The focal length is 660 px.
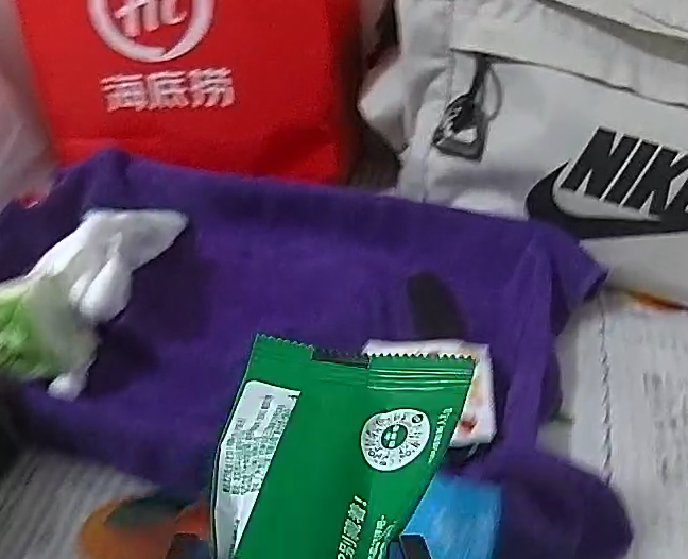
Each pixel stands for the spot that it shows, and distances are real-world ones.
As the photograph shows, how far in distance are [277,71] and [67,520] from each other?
0.296 m

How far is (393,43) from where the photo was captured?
0.445m

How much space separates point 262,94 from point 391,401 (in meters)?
0.323

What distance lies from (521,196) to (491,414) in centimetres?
15.2

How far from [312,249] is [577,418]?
0.195 meters

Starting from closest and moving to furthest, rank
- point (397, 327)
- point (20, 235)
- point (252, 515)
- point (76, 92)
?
point (252, 515) → point (397, 327) → point (20, 235) → point (76, 92)

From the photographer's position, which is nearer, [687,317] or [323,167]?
[687,317]

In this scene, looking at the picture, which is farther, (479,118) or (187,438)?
(479,118)

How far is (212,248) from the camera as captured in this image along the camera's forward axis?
1.385ft

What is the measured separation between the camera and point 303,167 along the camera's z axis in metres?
0.453

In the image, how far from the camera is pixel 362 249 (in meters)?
0.412

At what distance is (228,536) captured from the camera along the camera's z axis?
11.7 centimetres

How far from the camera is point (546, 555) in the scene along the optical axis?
0.233 m

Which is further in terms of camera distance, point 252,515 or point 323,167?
point 323,167

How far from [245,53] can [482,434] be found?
0.279 meters

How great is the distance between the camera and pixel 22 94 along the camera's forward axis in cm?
47.9

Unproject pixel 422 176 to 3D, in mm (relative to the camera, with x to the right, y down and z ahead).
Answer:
(49, -65, 409)

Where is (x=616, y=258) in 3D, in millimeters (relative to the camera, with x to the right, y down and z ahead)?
(164, -17, 371)

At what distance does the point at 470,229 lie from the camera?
15.34 inches

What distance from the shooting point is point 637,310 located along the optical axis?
0.377 meters

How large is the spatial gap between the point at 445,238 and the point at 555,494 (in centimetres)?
19.1

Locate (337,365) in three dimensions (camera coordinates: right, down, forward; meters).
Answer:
(-0.002, 0.020, 0.151)

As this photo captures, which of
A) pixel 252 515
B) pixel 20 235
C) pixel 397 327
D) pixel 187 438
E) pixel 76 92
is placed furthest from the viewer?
pixel 76 92
